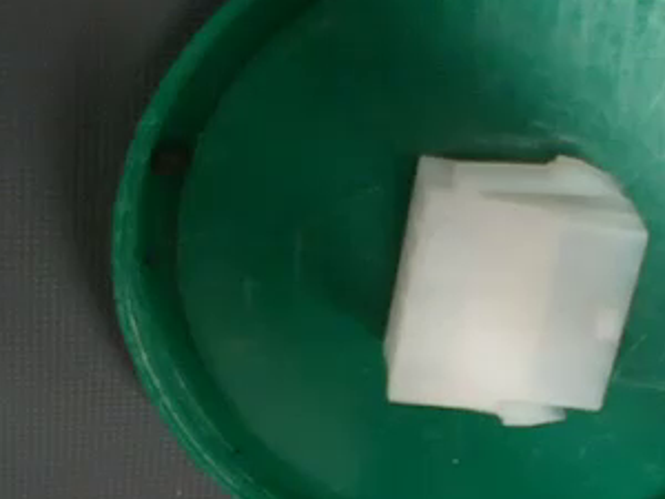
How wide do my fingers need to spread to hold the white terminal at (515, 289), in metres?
0.027 m
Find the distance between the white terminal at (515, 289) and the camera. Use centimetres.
14.9 cm
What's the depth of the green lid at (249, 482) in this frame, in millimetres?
164 mm
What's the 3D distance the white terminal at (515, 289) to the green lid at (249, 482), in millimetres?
43 mm
